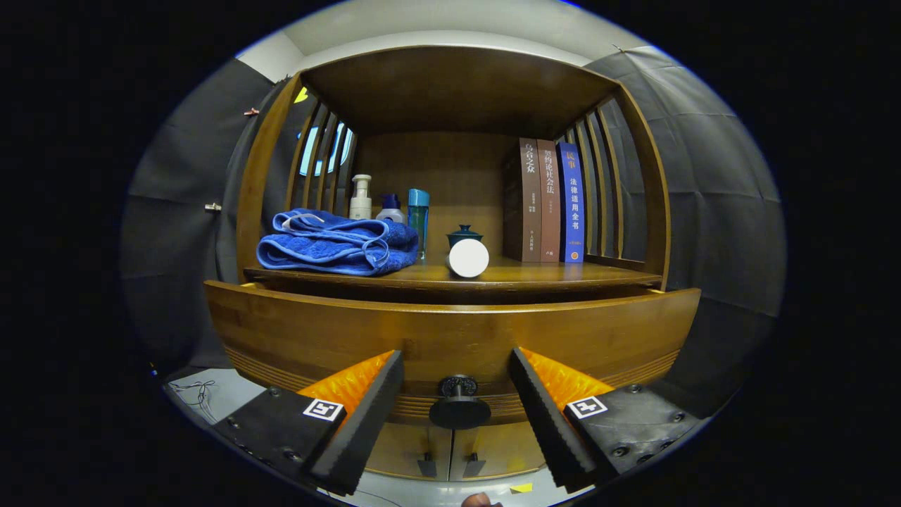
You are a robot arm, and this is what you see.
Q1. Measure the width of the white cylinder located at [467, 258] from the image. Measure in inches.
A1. 1.5

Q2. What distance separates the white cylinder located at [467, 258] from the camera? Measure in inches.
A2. 8.2

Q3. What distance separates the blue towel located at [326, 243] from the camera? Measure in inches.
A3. 8.2

